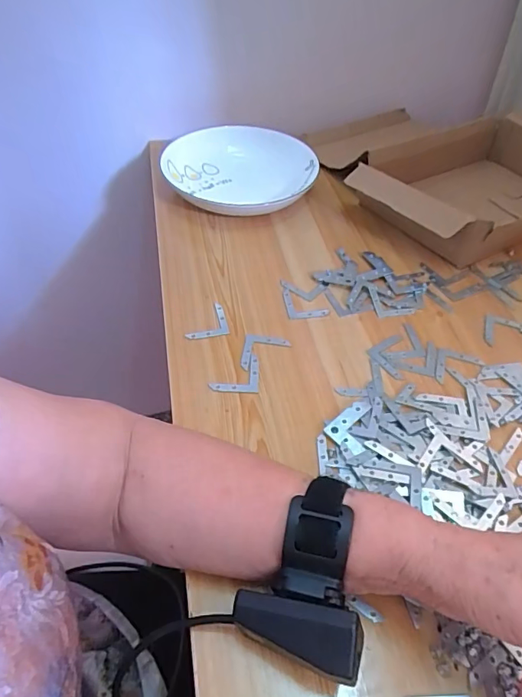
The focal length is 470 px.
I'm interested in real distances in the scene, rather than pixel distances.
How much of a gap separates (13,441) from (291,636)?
17.6 centimetres

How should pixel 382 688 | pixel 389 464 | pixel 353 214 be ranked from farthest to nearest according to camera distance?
1. pixel 353 214
2. pixel 389 464
3. pixel 382 688

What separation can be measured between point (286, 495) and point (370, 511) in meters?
0.048

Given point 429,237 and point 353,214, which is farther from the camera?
point 353,214

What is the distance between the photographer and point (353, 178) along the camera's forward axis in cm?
58.4

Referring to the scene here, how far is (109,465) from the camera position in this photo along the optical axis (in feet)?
0.897

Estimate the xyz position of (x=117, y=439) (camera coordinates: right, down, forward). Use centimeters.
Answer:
(-8.8, 5.6, 28.6)

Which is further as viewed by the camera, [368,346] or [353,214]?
[353,214]

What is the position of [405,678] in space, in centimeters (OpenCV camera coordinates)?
(8.4, 19.2, 27.2)

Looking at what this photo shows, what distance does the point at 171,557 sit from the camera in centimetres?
28.6

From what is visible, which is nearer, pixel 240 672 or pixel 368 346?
pixel 240 672

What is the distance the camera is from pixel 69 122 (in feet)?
3.449

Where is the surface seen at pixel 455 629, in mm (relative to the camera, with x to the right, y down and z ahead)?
(118, 170, 284)

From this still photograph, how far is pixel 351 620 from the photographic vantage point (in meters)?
0.243

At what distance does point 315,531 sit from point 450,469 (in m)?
0.153

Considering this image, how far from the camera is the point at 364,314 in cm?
48.2

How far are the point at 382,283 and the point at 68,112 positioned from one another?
2.897ft

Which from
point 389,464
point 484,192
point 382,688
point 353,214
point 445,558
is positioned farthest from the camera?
point 484,192

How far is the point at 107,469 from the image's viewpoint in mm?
273

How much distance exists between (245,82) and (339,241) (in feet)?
1.055

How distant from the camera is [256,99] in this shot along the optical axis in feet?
2.515

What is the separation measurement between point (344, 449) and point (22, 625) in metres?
0.244

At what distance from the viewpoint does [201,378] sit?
41.2cm
